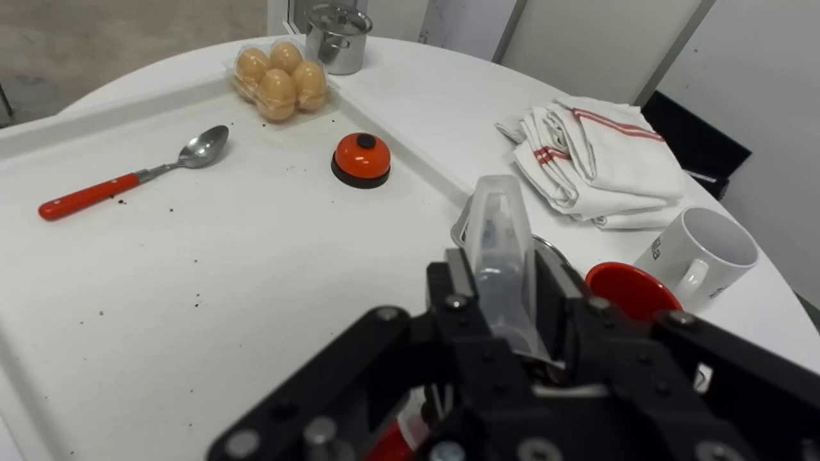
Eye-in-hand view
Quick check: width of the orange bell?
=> 6.5 centimeters
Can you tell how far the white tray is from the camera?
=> 45.2 centimeters
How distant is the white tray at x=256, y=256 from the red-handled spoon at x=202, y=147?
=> 14.4 centimeters
